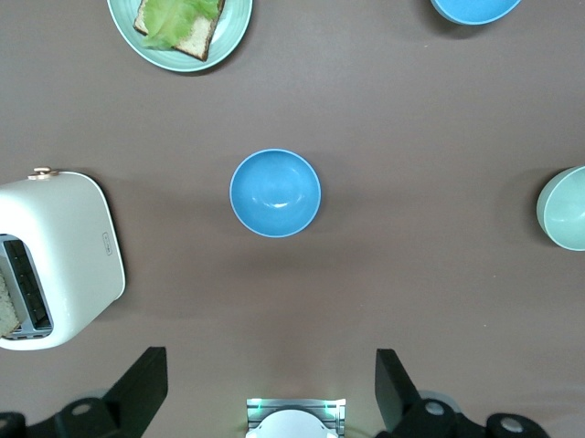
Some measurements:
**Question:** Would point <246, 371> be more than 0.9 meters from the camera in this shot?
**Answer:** No.

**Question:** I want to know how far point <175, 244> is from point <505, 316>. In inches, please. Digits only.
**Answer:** 23.4

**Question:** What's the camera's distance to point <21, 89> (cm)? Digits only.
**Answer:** 53.1

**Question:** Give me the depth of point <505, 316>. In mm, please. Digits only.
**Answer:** 624

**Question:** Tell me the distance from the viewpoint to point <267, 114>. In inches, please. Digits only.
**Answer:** 21.0

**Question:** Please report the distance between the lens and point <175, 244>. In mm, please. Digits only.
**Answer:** 602

